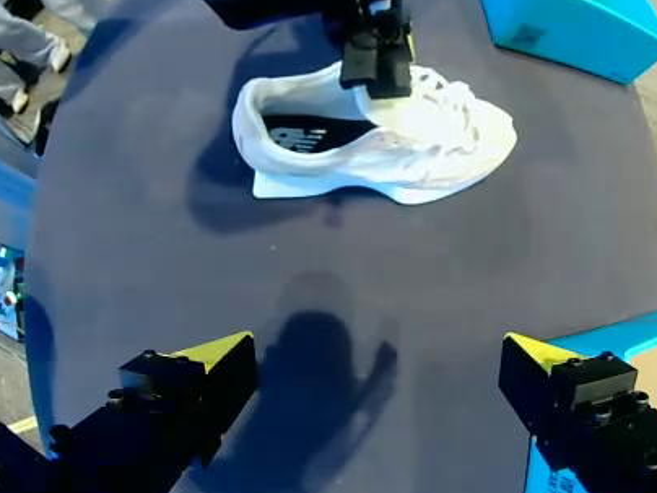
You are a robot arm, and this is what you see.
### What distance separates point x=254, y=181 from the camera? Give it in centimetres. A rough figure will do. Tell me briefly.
From the viewpoint of this photo, point x=254, y=181 is 33 centimetres away.

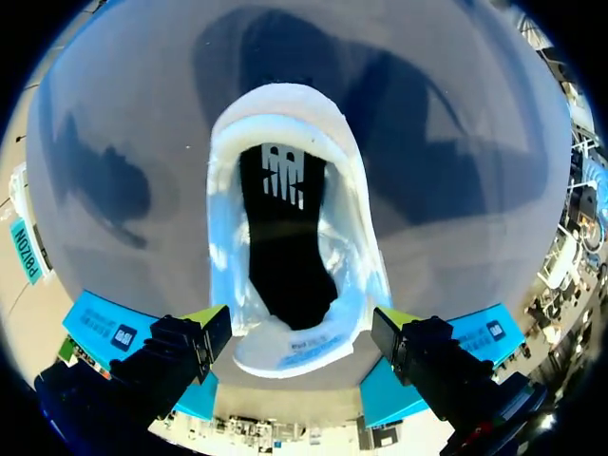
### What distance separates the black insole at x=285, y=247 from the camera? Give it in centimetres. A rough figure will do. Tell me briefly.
From the viewpoint of this photo, the black insole at x=285, y=247 is 16 centimetres away.

